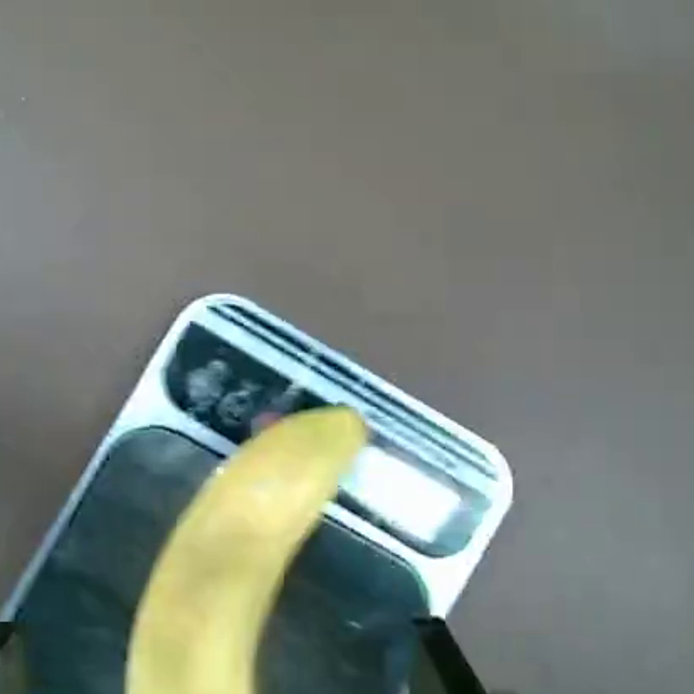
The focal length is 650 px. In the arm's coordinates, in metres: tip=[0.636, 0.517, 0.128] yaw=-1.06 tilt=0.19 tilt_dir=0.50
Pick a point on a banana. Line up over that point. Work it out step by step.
Banana: at (224, 612)
Spot straight below the gripper: (233, 575)
Error right in the picture ≈ -0.003 m
Error up in the picture ≈ -0.012 m
Picture right, in the arm's axes = (cos(yaw), sin(yaw)) = (cos(-1.06), sin(-1.06)) = (0.489, -0.872)
Picture up, in the arm's axes = (-sin(yaw), cos(yaw)) = (0.872, 0.489)
Move = error right · picture right + error up · picture up = -0.003 · (0.489, -0.872) + (-0.012) · (0.872, 0.489) = (-0.012, -0.003) m
New position = tip + move = (0.636, 0.517) + (-0.012, -0.003) = (0.624, 0.514) m
Distance to move = √((-0.012)² + (-0.003)²) = 0.012 m
Already lined up (within 0.02 m)? 0.012 < 0.02, so yes
